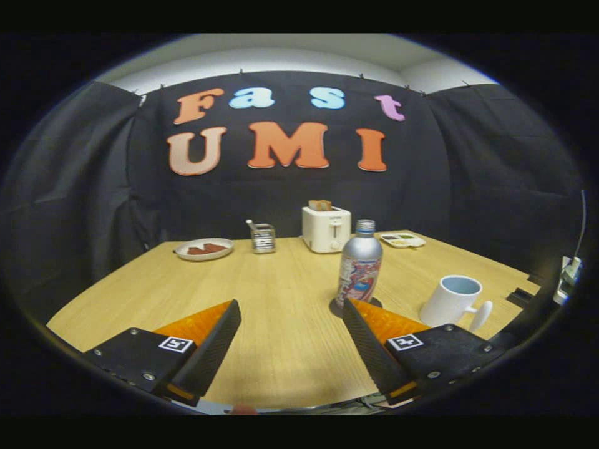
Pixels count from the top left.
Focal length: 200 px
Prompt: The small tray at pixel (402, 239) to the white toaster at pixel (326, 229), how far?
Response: It's about 32.1 cm.

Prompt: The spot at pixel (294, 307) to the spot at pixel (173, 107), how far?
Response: It's about 99.8 cm.

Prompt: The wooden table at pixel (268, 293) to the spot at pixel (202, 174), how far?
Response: It's about 62.1 cm.

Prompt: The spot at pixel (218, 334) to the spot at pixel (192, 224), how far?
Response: It's about 79.1 cm.

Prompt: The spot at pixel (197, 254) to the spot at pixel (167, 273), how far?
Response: It's about 13.1 cm.

